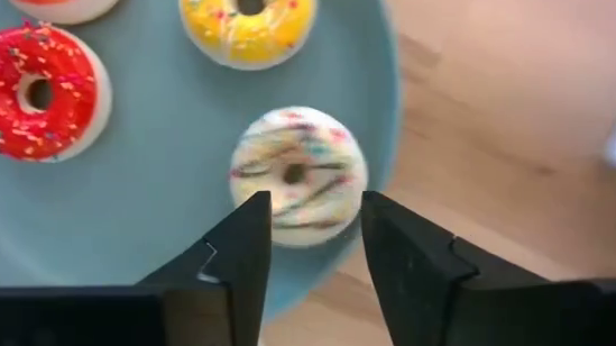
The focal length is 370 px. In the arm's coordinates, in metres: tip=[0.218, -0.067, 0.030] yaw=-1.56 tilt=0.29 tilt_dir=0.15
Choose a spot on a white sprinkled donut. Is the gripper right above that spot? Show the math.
White sprinkled donut: at (296, 171)
Spot straight below the gripper: (321, 197)
Offset right in the picture ≈ -0.008 m
Offset up in the picture ≈ 0.008 m
Picture right, in the arm's axes = (cos(yaw), sin(yaw)) = (cos(-1.56), sin(-1.56)) = (0.011, -1.000)
Picture up, in the arm's axes = (-sin(yaw), cos(yaw)) = (1.000, 0.011)
Move = offset right × picture right + offset up × picture up = -0.008 × (0.011, -1.000) + 0.008 × (1.000, 0.011) = (0.008, 0.008) m
Goal = tip + move = (0.218, -0.067) + (0.008, 0.008) = (0.226, -0.059) m
Distance to move = √(0.008² + 0.008²) = 0.011 m
Lined up (within 0.02 m)? 0.011 < 0.02, so yes
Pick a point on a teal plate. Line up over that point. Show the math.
Teal plate: at (156, 139)
Spot straight below the gripper: (321, 197)
Offset right in the picture ≈ -0.066 m
Offset up in the picture ≈ 0.019 m
Picture right, in the arm's axes = (cos(yaw), sin(yaw)) = (cos(-1.56), sin(-1.56)) = (0.011, -1.000)
Picture up, in the arm's axes = (-sin(yaw), cos(yaw)) = (1.000, 0.011)
Move = offset right × picture right + offset up × picture up = -0.066 × (0.011, -1.000) + 0.019 × (1.000, 0.011) = (0.018, 0.066) m
Goal = tip + move = (0.218, -0.067) + (0.018, 0.066) = (0.236, -0.001) m
Distance to move = √(0.018² + 0.066²) = 0.068 m
Lined up to begin with (within 0.02 m)? 0.068 ≥ 0.02, so no
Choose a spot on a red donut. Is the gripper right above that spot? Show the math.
Red donut: at (35, 89)
Spot straight below the gripper: (321, 197)
Offset right in the picture ≈ -0.106 m
Offset up in the picture ≈ 0.038 m
Picture right, in the arm's axes = (cos(yaw), sin(yaw)) = (cos(-1.56), sin(-1.56)) = (0.011, -1.000)
Picture up, in the arm's axes = (-sin(yaw), cos(yaw)) = (1.000, 0.011)
Move = offset right × picture right + offset up × picture up = -0.106 × (0.011, -1.000) + 0.038 × (1.000, 0.011) = (0.037, 0.106) m
Goal = tip + move = (0.218, -0.067) + (0.037, 0.106) = (0.255, 0.039) m
Distance to move = √(0.037² + 0.106²) = 0.112 m
Lined up (within 0.02 m)? 0.112 ≥ 0.02, so no
